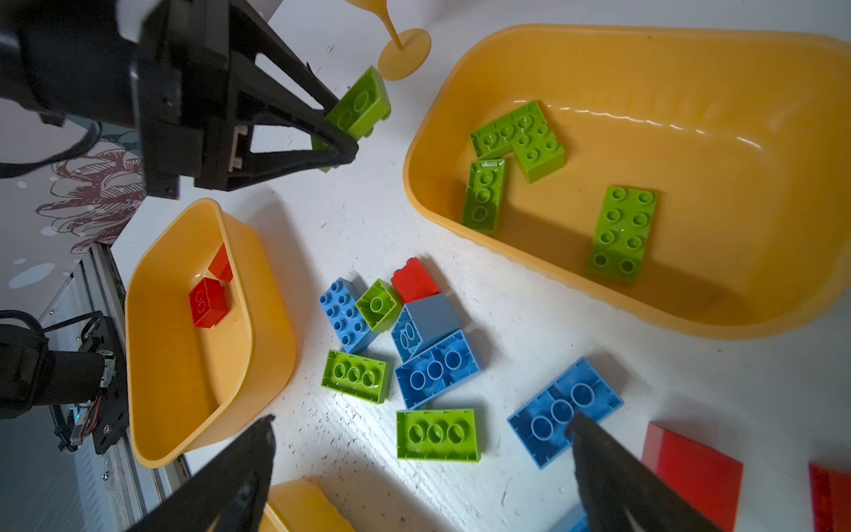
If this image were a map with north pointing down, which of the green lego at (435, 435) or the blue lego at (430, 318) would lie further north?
The green lego.

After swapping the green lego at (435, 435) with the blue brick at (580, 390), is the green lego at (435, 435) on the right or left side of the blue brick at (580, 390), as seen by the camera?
Right.

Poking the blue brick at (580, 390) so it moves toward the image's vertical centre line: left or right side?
Right.

